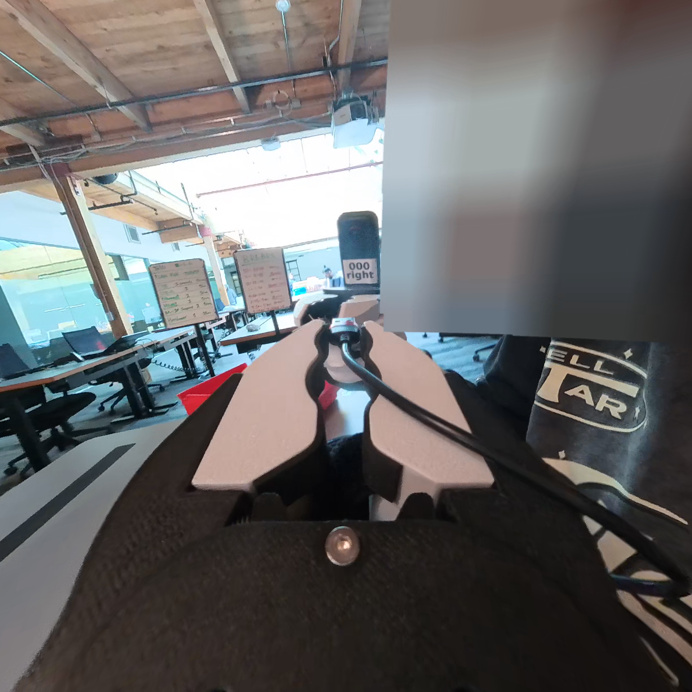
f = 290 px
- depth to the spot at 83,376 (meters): 2.084
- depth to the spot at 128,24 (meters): 2.549
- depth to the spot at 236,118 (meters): 3.641
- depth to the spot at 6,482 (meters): 2.173
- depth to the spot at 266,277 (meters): 1.525
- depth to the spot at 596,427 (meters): 0.244
